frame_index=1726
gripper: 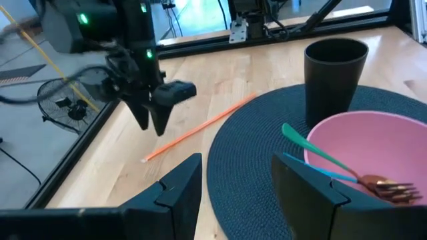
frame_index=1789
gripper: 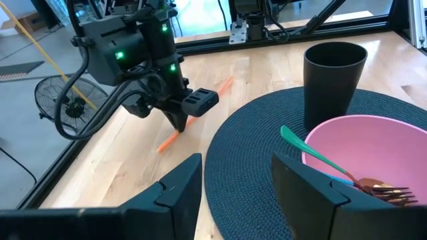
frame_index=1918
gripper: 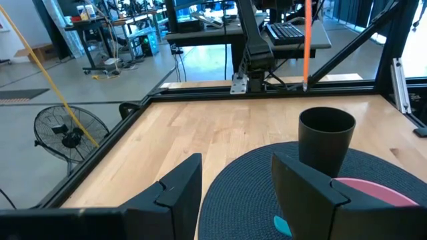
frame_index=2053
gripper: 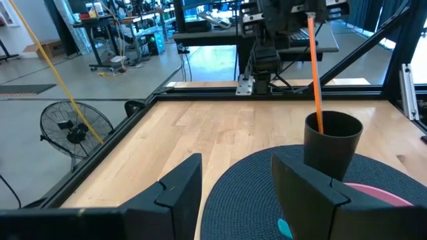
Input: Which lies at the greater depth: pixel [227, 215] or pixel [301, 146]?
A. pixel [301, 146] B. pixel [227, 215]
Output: A
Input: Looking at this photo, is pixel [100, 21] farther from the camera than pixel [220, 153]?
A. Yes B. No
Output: A
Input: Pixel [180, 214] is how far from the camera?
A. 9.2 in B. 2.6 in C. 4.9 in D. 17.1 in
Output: B
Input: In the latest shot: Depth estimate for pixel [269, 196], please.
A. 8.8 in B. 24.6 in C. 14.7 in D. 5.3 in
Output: C
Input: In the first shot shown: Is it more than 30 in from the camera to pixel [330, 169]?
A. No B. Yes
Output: A
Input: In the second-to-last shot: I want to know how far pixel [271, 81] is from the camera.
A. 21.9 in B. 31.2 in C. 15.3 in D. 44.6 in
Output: B
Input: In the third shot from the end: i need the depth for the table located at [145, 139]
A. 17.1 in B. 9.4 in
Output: A
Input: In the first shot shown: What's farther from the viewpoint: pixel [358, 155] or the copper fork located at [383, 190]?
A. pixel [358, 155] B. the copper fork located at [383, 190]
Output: A
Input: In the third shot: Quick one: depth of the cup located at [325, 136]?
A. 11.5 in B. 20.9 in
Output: A
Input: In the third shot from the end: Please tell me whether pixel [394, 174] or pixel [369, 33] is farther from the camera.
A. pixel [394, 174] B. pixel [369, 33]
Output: B
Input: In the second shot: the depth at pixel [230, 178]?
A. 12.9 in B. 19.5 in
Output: A
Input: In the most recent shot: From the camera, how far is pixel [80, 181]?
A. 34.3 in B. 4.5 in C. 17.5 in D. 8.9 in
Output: C
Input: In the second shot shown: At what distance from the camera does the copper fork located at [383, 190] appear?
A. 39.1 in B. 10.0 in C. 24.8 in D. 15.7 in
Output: B
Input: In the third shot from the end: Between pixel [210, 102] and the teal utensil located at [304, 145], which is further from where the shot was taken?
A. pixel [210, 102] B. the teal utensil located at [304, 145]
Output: A
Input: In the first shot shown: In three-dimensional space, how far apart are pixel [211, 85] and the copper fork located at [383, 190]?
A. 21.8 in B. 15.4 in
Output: B
